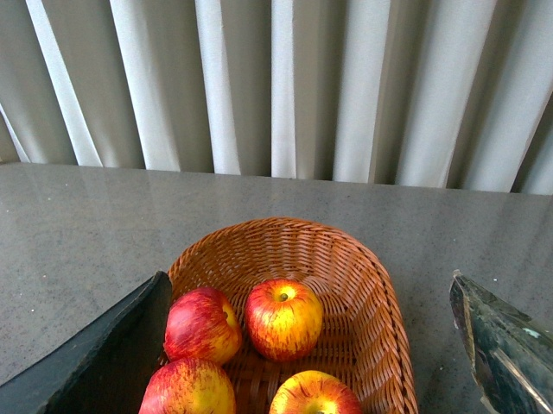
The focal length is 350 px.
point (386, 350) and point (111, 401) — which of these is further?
point (386, 350)

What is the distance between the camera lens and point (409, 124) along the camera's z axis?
2.028 ft

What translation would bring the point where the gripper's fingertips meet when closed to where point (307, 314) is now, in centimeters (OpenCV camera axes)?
(1.8, 6.6, 19.2)

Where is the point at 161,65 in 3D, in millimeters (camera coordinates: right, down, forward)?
(-202, -258, 603)

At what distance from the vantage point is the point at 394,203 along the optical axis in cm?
61.2

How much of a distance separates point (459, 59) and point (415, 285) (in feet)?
1.17

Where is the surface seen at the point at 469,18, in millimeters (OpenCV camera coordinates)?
(279, -280, 492)

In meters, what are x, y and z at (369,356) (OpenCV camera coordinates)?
(0.083, 0.129, 0.305)

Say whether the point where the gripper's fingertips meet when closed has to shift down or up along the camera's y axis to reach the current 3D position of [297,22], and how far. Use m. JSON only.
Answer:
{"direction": "up", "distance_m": 0.310}

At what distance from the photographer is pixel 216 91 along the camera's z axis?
61.1 centimetres

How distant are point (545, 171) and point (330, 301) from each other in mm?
528

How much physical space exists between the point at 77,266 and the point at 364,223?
1.403 ft

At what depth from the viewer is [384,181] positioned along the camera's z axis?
2.286 feet

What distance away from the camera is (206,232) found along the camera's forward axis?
534mm

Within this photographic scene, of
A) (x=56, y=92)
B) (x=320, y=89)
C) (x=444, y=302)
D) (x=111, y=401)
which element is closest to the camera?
(x=111, y=401)

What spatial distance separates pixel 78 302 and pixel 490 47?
2.287 feet

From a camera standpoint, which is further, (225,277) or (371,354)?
(225,277)

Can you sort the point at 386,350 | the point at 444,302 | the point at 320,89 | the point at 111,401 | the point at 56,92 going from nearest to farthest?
the point at 111,401, the point at 386,350, the point at 444,302, the point at 320,89, the point at 56,92

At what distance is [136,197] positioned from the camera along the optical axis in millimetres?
636

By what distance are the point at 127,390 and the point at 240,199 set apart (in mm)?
549

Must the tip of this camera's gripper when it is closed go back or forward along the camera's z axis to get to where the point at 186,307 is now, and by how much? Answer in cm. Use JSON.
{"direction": "forward", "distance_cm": 19.1}

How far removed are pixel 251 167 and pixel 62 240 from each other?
360mm

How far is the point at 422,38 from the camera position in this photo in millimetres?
542

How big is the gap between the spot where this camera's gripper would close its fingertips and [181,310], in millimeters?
220

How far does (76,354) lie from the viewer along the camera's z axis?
6.6 centimetres

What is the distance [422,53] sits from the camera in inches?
21.77

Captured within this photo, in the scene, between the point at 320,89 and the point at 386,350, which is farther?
the point at 320,89
